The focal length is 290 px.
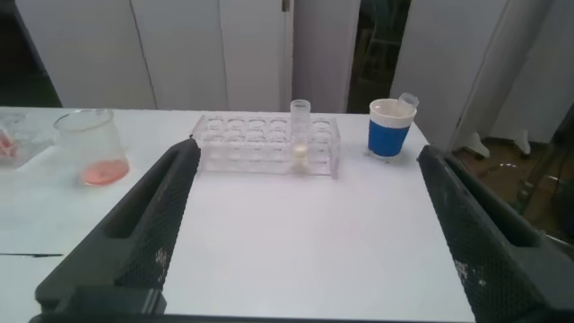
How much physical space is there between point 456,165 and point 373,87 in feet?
8.967

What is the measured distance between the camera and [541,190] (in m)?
1.470

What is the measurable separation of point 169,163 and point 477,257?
0.106 meters

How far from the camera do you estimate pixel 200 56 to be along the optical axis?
1377mm

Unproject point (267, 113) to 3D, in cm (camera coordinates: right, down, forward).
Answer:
(-4.0, -11.8, 67.6)

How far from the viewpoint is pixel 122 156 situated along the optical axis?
478 millimetres

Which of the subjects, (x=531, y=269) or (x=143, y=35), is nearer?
(x=531, y=269)

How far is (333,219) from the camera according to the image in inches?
16.16

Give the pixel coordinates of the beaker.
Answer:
(92,148)

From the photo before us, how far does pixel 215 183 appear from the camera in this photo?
18.61 inches

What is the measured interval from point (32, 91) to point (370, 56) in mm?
3270

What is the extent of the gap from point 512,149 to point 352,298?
6.771ft

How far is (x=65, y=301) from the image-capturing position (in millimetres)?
62

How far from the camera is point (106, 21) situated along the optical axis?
4.107 feet

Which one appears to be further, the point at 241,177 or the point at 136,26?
the point at 136,26

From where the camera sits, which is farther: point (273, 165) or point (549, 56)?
point (549, 56)

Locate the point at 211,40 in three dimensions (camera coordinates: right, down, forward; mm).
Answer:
(-338, -565, 1327)

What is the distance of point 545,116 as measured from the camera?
68.37 inches
